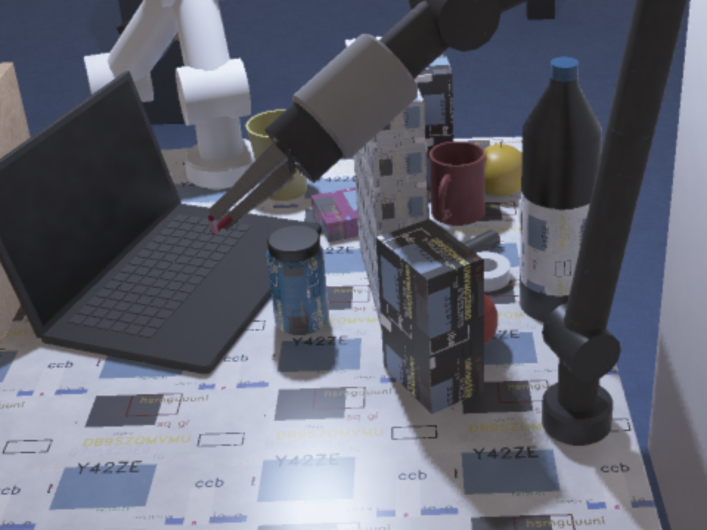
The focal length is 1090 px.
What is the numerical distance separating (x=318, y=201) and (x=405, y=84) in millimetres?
661

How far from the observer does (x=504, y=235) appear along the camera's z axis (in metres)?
1.451

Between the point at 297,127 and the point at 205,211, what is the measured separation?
2.329 feet

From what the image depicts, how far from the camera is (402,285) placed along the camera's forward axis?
1.120 meters

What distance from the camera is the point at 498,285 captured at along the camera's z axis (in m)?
1.341

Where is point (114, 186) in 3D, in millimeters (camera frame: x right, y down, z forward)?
(-307, -101, 1430)

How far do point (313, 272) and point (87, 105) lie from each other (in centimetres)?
38.5

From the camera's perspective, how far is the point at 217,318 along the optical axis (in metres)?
1.311

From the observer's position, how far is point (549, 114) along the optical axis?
1.154 m

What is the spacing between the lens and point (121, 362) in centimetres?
127.1

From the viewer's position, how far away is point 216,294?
135.4cm

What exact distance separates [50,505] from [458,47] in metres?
0.593

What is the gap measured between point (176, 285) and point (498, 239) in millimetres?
413

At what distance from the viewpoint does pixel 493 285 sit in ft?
4.391

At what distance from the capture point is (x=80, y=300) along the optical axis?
1363 mm

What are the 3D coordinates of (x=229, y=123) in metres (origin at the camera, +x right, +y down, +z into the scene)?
(-0.178, -0.204, 1.581)

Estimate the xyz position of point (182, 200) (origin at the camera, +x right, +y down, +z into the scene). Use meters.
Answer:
(-0.245, -0.094, 1.589)

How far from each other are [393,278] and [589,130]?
0.266 meters
